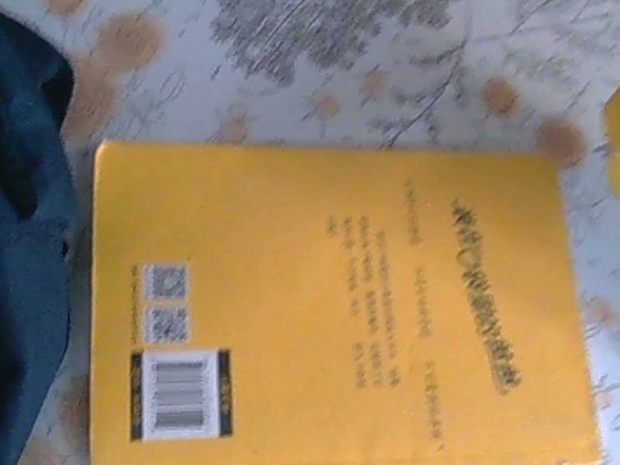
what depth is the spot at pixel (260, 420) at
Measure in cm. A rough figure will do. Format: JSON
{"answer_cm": 26}
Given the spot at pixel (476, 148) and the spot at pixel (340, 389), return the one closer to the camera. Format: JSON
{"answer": "spot at pixel (340, 389)"}
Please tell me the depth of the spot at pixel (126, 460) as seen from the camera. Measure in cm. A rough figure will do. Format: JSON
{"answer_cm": 25}
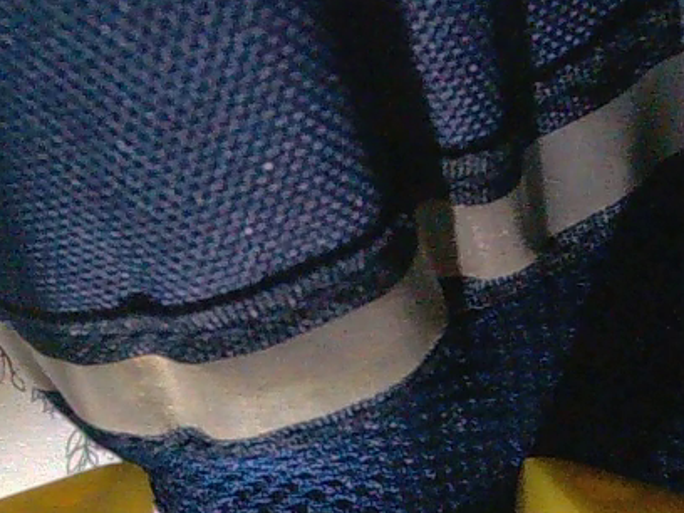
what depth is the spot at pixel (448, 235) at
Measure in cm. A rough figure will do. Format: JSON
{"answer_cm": 8}
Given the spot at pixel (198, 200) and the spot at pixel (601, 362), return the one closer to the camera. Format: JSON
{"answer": "spot at pixel (198, 200)"}
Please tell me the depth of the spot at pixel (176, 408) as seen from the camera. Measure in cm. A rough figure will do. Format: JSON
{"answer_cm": 8}
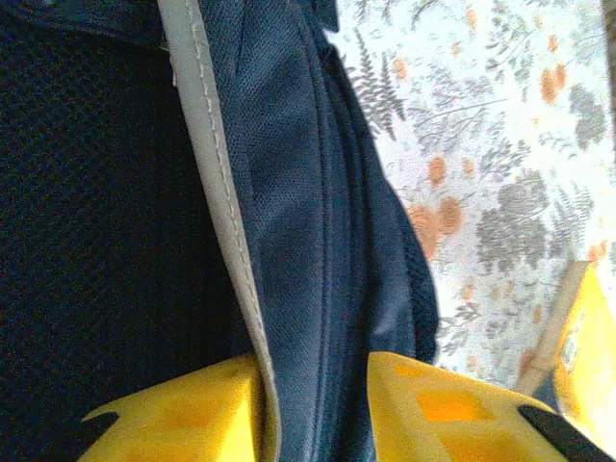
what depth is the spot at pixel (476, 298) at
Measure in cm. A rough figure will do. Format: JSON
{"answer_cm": 33}
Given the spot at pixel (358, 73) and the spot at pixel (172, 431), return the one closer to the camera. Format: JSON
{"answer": "spot at pixel (172, 431)"}
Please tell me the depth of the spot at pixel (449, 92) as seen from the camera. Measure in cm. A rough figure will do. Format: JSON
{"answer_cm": 30}
